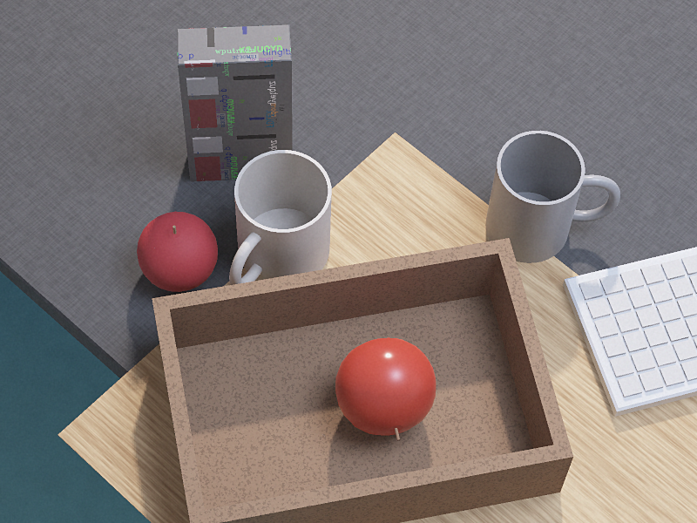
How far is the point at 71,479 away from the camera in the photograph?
234.3 cm

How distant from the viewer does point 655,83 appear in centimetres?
155.6

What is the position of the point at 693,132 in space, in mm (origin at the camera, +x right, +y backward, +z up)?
(319, -1530, 120)

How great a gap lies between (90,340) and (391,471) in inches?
11.09

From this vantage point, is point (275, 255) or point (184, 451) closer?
point (184, 451)

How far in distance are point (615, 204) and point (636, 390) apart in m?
0.164

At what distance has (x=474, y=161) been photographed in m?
1.508

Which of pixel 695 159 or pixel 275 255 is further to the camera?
pixel 695 159

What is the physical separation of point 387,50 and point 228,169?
0.207 m

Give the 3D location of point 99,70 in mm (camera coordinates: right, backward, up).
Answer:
(-233, -1547, 179)

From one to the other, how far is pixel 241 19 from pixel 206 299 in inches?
13.87

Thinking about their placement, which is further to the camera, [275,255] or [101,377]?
[101,377]

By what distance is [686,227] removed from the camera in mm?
1480

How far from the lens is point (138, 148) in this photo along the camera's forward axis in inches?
59.28

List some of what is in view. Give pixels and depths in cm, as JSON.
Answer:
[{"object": "mug", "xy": [281, 204], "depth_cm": 146.6}]

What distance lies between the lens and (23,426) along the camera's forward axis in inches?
93.75

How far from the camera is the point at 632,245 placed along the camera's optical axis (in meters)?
1.469

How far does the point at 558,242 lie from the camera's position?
1.442 m
